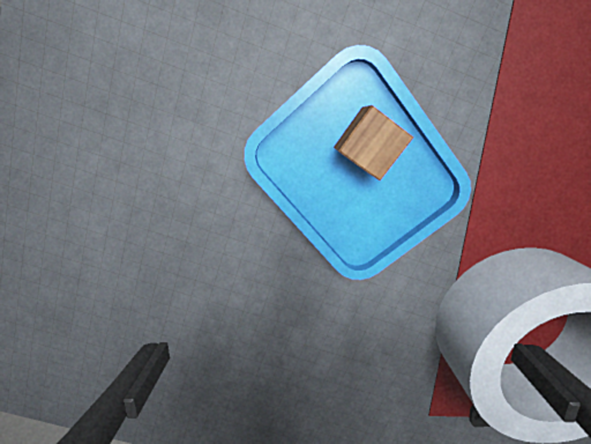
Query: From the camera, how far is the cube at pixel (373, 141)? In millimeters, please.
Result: I'd say 163 mm.
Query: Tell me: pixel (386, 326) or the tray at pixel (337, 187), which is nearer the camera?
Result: It's the tray at pixel (337, 187).
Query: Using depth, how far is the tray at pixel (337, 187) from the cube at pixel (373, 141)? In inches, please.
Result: Estimated: 1.7 in.
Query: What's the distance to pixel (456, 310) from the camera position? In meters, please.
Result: Estimated at 0.206 m.
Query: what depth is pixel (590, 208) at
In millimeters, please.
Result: Looks like 204 mm.
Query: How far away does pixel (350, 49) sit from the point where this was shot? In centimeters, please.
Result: Around 16.8 cm.
